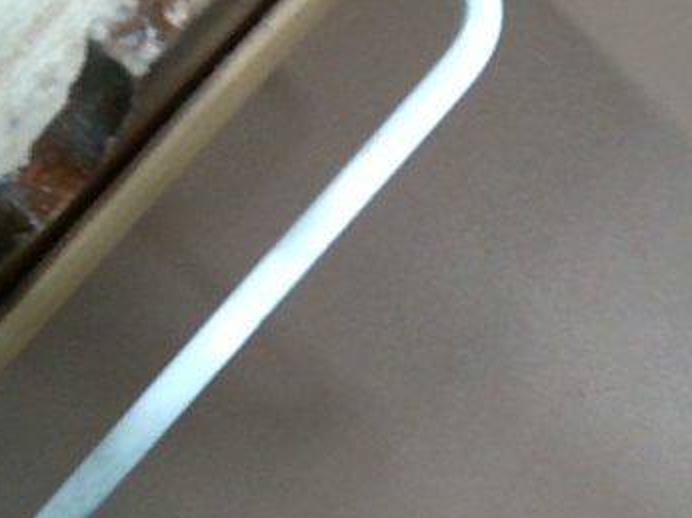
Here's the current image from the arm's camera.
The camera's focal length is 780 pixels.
[request] The handle located at 299,273 and point 589,207: which one is nearer to the camera?
[reply] The handle located at 299,273.
[request] Report the depth value at point 339,229.
[reply] Roughly 141 millimeters.
[request] How far back from the lens is point 423,61?
[reply] About 294 millimeters.
[request] Compute the depth of point 165,301 in camera coordinates.
[reply] The camera is 291 millimeters from point 165,301.
[request] depth from camera for point 75,247
[reply] Depth: 128 millimeters.
[request] Please verify whether the lens is less than 560 millimeters from point 579,313.
[reply] Yes
[request] Distance of point 165,301 relative to the handle located at 299,273?
[reply] They're about 162 millimeters apart.
